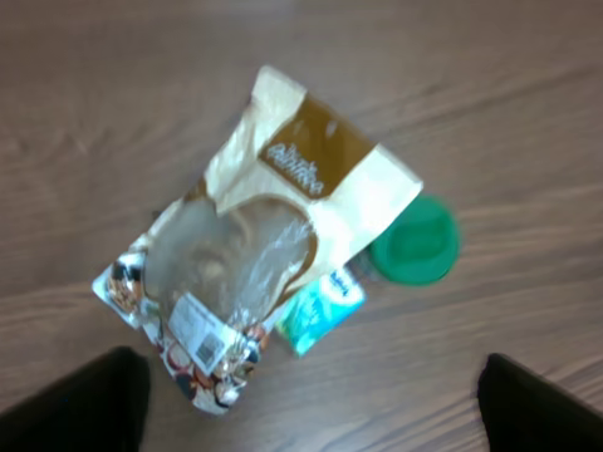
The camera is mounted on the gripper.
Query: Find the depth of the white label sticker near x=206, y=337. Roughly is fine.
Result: About 28 cm from the camera.
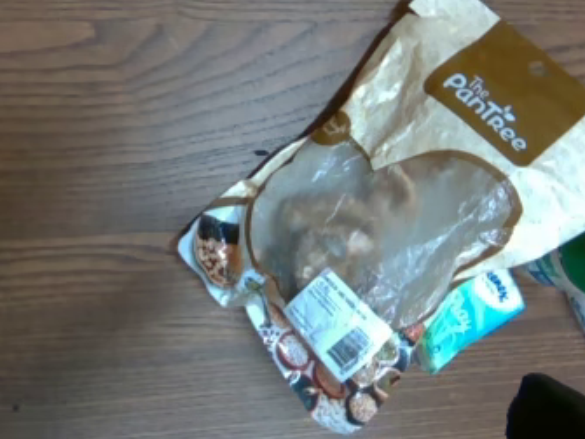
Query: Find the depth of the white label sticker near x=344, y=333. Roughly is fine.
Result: About 29 cm from the camera.
